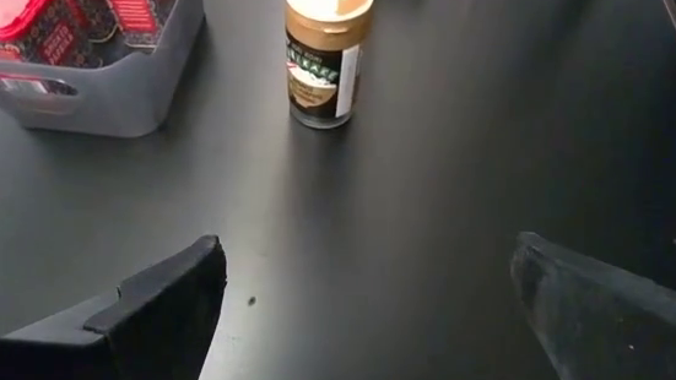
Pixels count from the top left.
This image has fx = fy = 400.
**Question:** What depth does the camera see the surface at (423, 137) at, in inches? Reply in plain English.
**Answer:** The depth is 13.9 inches.

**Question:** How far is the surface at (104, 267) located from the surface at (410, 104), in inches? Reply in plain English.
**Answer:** roughly 11.2 inches

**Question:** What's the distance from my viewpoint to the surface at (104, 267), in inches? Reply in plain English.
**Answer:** 10.8 inches, roughly.

